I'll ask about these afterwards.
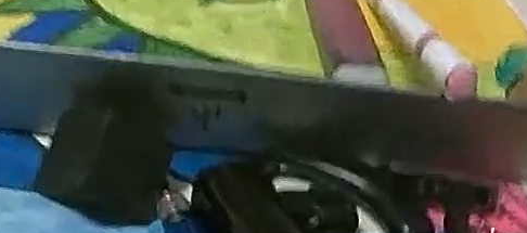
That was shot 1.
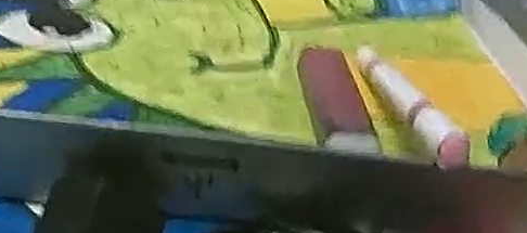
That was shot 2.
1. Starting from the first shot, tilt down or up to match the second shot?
up
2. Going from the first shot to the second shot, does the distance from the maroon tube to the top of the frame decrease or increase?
increase
